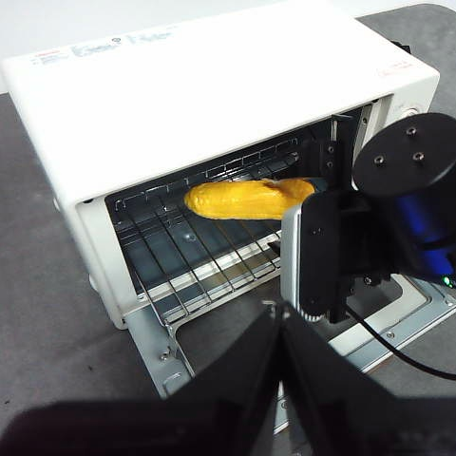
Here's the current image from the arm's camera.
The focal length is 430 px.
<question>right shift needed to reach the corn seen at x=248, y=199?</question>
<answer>No</answer>
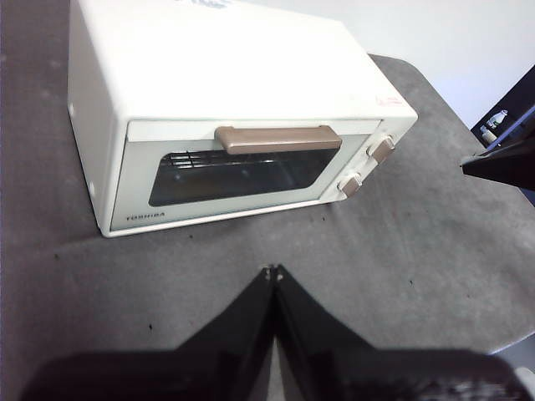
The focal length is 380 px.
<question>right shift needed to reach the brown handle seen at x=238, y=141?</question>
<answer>No</answer>
